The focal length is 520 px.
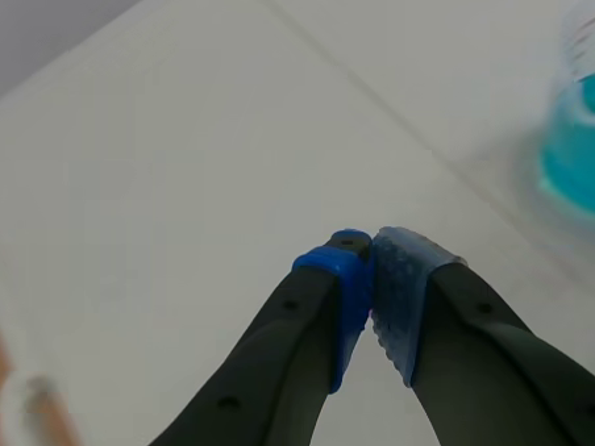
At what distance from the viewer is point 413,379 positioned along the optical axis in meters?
0.107

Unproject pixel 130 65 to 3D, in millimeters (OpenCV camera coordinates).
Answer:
(-128, -122, 408)

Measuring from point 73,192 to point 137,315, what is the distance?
11.1 centimetres

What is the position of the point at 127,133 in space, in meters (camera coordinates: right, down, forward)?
(-0.122, -0.064, 0.379)

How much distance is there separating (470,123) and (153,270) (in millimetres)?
215

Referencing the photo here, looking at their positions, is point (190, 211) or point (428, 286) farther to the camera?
point (190, 211)

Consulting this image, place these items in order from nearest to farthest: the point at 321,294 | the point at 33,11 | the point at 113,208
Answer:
the point at 321,294
the point at 113,208
the point at 33,11

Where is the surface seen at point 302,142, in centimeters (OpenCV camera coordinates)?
(0.3, -5.2, 33.8)

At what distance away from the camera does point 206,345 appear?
0.295 metres

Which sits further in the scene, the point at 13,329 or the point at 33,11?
the point at 33,11

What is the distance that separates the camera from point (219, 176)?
0.343 meters

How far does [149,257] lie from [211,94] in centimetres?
12.6

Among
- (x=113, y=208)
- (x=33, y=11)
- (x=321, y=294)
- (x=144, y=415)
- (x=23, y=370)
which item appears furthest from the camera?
(x=33, y=11)

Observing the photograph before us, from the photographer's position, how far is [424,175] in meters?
0.305

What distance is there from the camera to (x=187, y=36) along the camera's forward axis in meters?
0.406

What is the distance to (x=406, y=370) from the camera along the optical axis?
10.8 cm

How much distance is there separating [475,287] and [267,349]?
0.041m

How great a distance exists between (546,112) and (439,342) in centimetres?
25.7

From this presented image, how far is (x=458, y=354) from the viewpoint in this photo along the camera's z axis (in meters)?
0.086

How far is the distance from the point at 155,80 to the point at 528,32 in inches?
10.38

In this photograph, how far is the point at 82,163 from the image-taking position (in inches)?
14.84

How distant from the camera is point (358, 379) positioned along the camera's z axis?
265 mm

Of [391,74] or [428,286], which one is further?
[391,74]
